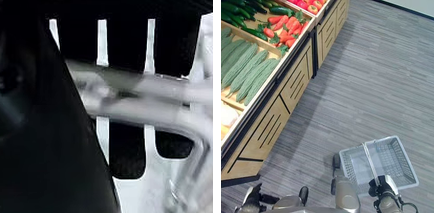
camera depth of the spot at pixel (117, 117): 4.2 inches
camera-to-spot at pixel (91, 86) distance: 4.1 inches
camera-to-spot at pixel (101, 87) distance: 4.1 inches
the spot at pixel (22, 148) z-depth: 2.6 inches
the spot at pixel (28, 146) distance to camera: 2.6 inches
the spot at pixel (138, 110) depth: 4.2 inches
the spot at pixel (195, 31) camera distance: 4.2 inches
